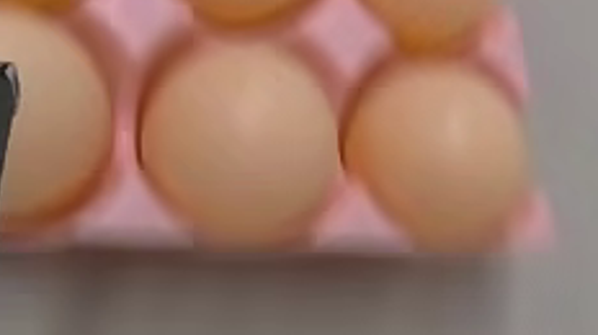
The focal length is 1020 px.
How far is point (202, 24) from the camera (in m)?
0.217
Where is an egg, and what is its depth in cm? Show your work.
Position in the image: (238, 135)
Endpoints: (239, 45), (239, 243)
Size in the image = 243 - 45 = 198 px
True size ≈ 3.9 cm
Depth = focal length × true size / size in the image = 1020 × 3.9 / 198 = 20.1 cm
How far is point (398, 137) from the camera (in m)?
0.207
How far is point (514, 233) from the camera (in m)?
0.214
